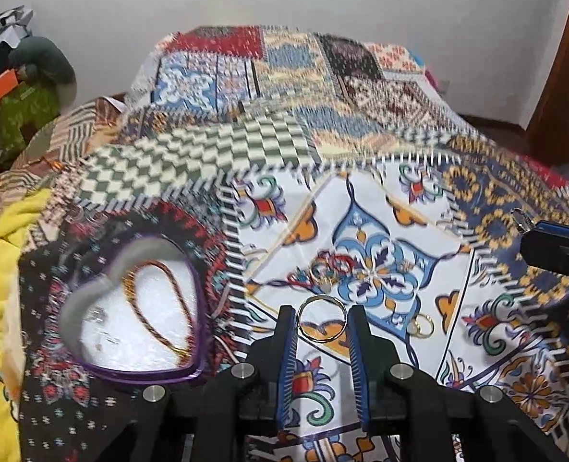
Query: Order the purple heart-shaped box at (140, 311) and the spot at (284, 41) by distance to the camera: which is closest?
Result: the purple heart-shaped box at (140, 311)
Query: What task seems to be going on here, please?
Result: Picking up jewelry, perhaps to put it away.
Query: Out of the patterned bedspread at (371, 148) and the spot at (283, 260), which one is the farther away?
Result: the patterned bedspread at (371, 148)
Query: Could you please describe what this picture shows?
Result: A gripper holds a small ring above a colorful patchwork-patterned cloth, with other small jewelry lying on it and an open heart-shaped container to the left.
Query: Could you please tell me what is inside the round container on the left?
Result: It's heart-shaped, not round; it holds jewelry.
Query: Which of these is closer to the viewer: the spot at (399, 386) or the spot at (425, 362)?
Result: the spot at (399, 386)
